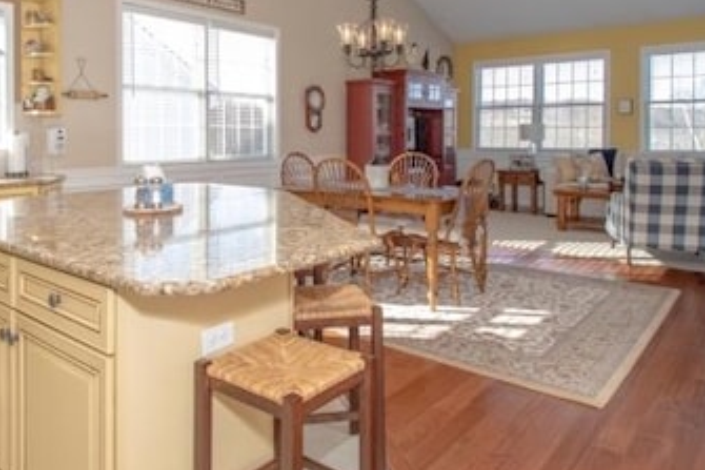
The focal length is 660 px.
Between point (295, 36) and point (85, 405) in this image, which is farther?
point (295, 36)

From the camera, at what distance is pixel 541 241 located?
756 cm

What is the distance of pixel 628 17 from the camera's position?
30.8 ft

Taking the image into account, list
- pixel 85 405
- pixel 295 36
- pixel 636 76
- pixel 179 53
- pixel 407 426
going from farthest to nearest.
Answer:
pixel 636 76, pixel 295 36, pixel 179 53, pixel 407 426, pixel 85 405

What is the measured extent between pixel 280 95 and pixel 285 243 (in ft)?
17.8

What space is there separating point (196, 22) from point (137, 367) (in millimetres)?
5153

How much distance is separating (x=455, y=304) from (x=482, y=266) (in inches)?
21.4

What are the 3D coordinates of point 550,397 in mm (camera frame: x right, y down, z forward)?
(898, 749, 3125)

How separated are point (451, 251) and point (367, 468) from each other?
3158 mm

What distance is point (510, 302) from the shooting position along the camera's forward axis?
477 centimetres

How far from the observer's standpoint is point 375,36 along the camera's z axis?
19.8ft

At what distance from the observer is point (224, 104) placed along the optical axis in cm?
644

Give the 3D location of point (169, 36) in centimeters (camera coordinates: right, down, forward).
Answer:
(-164, -176, 581)

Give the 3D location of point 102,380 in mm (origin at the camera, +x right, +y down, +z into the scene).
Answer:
(-591, 342, 1496)

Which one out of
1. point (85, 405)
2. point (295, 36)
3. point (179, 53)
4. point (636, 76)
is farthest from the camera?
point (636, 76)

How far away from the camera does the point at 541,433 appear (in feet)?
9.07

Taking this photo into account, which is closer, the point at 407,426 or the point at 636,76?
the point at 407,426

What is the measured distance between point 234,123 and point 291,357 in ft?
17.1

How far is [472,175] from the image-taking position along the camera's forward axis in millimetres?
4889

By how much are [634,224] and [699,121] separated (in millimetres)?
4035

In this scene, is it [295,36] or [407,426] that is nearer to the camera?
[407,426]

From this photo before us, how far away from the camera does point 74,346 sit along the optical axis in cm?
157

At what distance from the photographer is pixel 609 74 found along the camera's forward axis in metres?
9.72
